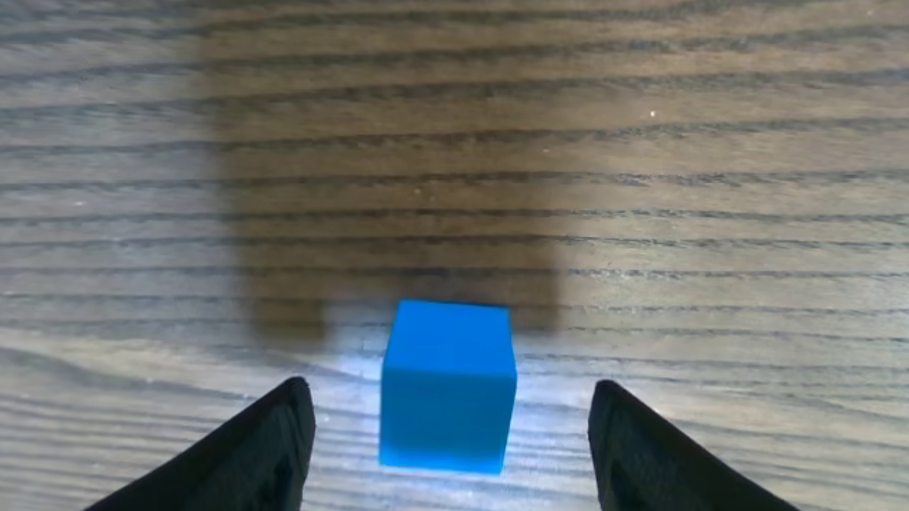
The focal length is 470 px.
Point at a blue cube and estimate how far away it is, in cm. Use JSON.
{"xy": [448, 383], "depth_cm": 9.1}
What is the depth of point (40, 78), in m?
0.099
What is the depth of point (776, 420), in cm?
12.6
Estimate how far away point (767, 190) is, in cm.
10.7
